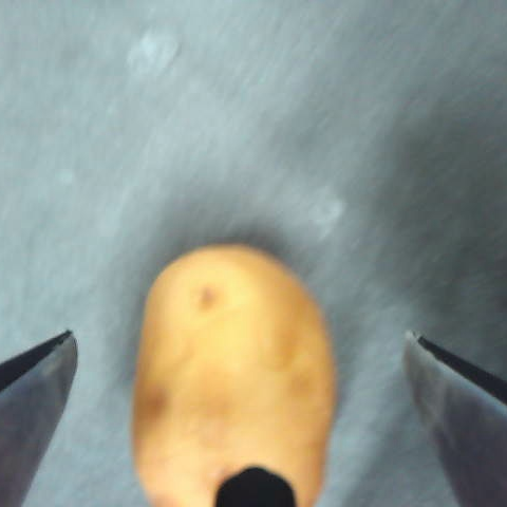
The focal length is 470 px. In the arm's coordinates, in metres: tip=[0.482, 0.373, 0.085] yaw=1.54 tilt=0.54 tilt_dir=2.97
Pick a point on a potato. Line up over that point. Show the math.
Potato: pixel (235, 395)
Going straight down, the gripper lands at: (253, 366)
Error right in the image: about -0.005 m
Error up in the image: about -0.007 m
Image right, in the arm's axes = (cos(yaw), sin(yaw)) = (cos(1.54), sin(1.54)) = (0.031, 1.000)
Image up, in the arm's axes = (-sin(yaw), cos(yaw)) = (-1.000, 0.031)
Move = error right * image right + error up * image up = -0.005 * (0.031, 1.000) + (-0.007) * (-1.000, 0.031) = (0.007, -0.005) m
New position = tip + move = (0.482, 0.373) + (0.007, -0.005) = (0.489, 0.368) m
Length of the move = sqrt(0.007^2 + (-0.005)^2) = 0.009 m
Lined up already (within 0.02 m)? 0.009 < 0.02, so yes
